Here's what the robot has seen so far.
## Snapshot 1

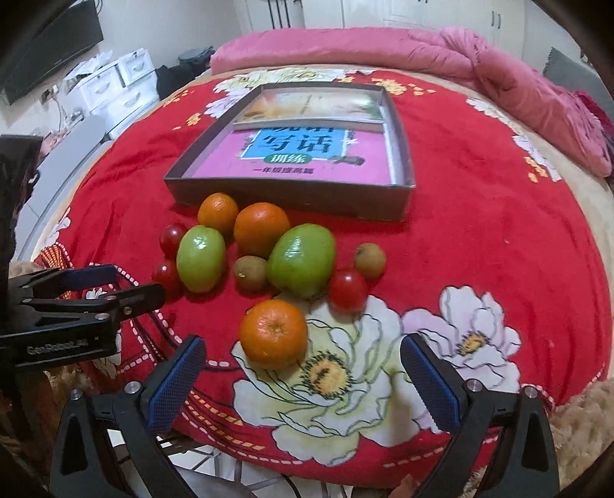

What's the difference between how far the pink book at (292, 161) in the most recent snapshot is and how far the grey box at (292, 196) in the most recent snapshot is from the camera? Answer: 47 millimetres
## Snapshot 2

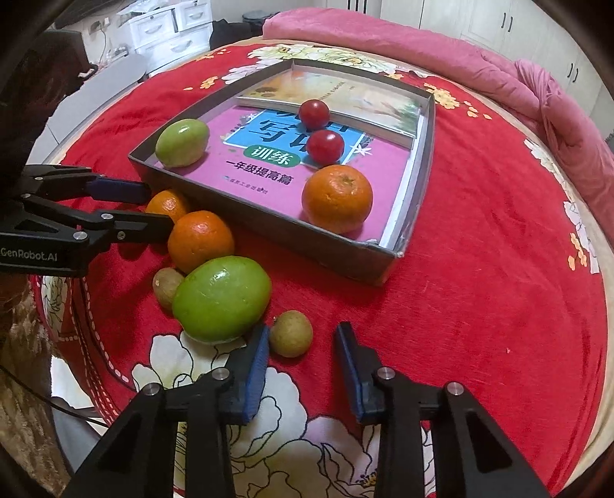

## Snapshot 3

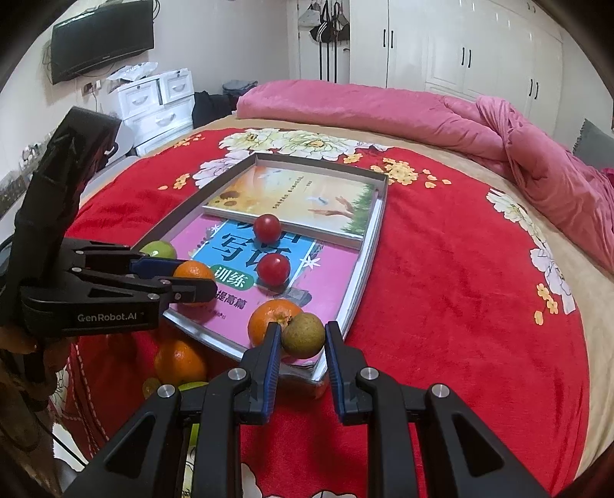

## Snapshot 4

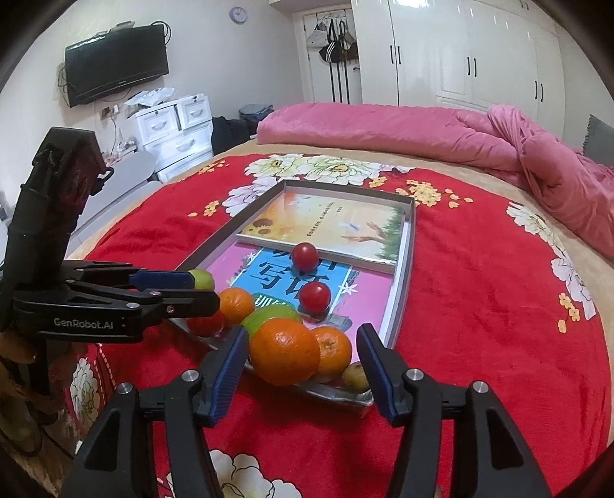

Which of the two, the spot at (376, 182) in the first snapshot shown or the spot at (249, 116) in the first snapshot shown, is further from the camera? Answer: The spot at (249, 116) in the first snapshot shown
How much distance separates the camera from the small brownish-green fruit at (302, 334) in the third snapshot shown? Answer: 103 millimetres
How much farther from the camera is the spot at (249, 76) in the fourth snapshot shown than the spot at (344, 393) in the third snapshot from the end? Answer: 1712 millimetres
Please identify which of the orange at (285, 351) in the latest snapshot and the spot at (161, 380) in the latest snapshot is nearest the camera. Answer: The orange at (285, 351) in the latest snapshot
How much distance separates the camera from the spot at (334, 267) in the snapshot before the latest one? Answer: 224 millimetres
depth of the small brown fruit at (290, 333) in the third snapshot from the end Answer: 109 millimetres
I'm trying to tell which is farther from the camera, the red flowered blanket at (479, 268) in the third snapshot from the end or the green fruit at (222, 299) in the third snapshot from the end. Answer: The red flowered blanket
